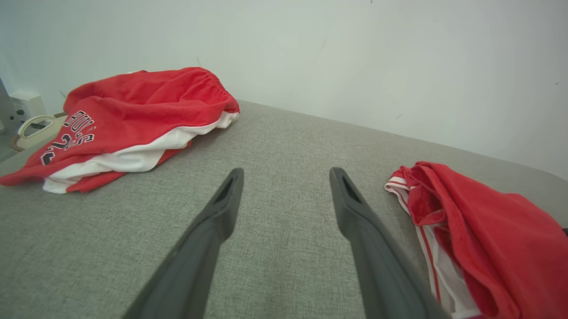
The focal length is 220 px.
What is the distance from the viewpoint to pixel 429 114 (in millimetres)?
587

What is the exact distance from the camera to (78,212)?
17.2 cm

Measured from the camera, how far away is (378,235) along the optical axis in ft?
0.23

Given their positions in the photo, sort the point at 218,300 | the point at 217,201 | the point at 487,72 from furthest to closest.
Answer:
the point at 487,72, the point at 218,300, the point at 217,201

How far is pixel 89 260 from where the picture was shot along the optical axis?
14.6 cm

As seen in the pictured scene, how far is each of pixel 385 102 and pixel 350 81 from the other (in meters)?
0.12

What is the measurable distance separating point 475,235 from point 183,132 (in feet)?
0.94

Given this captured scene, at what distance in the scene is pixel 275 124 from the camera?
0.35 meters

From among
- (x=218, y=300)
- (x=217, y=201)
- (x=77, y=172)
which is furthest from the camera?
(x=77, y=172)

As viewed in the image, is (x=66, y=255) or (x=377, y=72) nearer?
(x=66, y=255)

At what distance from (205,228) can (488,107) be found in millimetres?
780

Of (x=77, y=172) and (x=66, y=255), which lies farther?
(x=77, y=172)

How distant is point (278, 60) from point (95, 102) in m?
0.41

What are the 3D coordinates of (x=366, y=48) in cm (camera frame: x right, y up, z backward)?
(20.5, 25.3, -52.1)

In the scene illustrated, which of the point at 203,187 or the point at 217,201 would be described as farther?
the point at 203,187

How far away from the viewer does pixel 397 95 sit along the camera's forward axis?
1.868ft

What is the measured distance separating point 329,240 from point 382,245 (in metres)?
0.13

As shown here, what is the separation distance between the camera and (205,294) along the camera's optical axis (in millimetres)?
65

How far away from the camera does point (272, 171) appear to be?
24.7 cm

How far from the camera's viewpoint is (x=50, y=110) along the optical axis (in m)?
0.66

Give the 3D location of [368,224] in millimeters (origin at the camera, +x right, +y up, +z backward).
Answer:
(29, -24, -73)

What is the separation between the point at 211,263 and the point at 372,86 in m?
0.60

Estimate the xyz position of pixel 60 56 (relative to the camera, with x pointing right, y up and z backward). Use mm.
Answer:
(-622, 270, -578)
